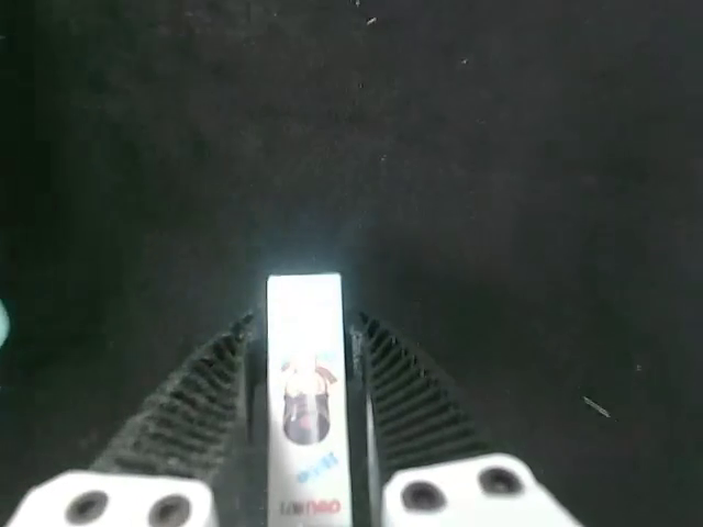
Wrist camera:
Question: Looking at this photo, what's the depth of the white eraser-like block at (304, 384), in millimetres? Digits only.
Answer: 121

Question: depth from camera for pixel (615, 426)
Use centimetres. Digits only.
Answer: 16.7

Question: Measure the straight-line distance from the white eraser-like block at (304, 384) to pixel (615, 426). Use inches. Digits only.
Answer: 4.4

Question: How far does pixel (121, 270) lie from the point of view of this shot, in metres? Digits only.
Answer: 0.154

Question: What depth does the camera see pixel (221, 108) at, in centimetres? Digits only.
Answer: 15.8

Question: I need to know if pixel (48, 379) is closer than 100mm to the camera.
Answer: no

